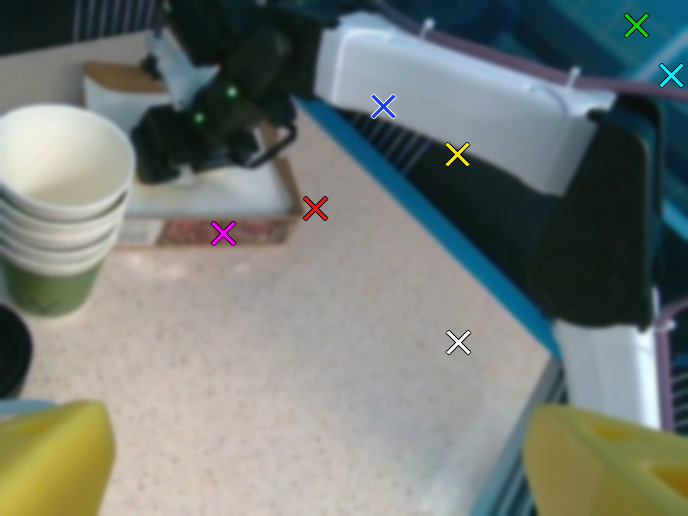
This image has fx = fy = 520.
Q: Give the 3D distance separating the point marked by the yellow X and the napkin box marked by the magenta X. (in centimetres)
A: approx 36.5 centimetres
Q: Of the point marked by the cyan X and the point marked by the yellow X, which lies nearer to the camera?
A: The point marked by the cyan X.
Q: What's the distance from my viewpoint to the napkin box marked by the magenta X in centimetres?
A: The depth is 53.2 centimetres.
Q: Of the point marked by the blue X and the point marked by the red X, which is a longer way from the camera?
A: The point marked by the red X is the farther one.
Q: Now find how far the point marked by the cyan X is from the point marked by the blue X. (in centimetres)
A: Estimated: 38.5 centimetres.
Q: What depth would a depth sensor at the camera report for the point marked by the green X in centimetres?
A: The depth is 55.1 centimetres.
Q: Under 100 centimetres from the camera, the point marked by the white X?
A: Yes
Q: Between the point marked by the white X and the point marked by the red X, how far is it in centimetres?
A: Approximately 23.9 centimetres.
